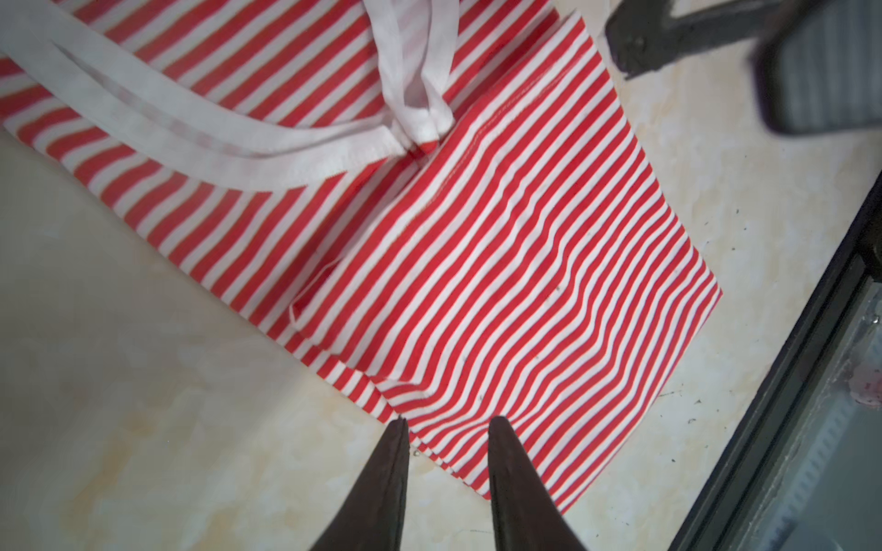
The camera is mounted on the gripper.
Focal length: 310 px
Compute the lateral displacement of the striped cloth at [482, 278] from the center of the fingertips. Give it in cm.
2.0 centimeters to the right
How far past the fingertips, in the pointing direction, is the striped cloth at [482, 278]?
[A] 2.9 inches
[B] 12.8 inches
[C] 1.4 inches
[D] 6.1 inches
A
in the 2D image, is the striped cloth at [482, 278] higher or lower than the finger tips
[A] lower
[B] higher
B
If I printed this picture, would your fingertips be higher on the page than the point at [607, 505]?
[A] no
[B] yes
B
